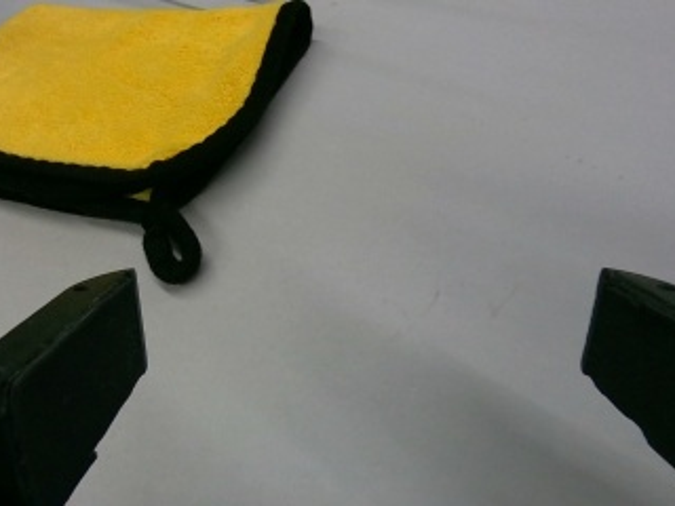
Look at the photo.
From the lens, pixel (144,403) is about 15 cm away.
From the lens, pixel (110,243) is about 19 cm away.
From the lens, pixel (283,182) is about 20 cm away.
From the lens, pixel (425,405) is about 13 cm away.
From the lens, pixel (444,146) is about 19 cm away.
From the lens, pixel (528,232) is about 16 cm away.
